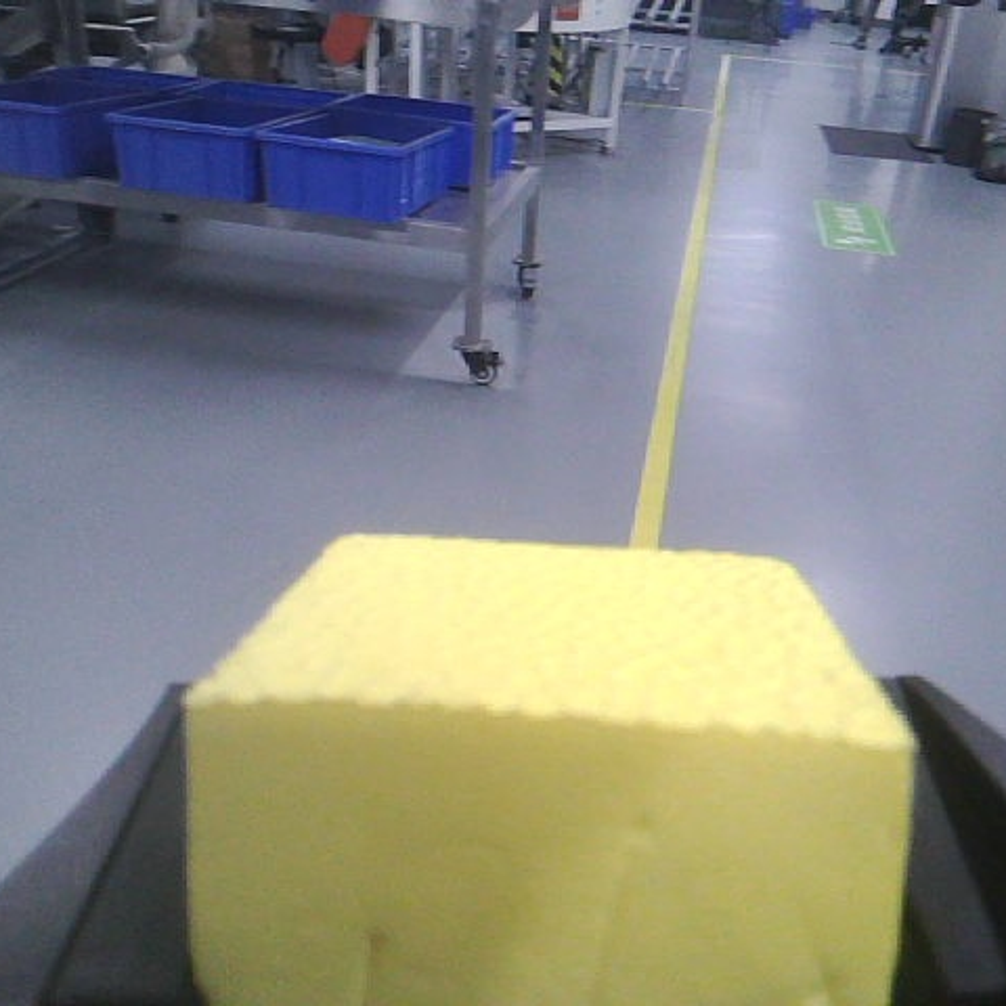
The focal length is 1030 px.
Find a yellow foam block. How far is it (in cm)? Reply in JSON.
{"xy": [545, 778], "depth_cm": 7.2}
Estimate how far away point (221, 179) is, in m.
2.296
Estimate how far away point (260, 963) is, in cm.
7.8
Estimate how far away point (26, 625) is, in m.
1.667
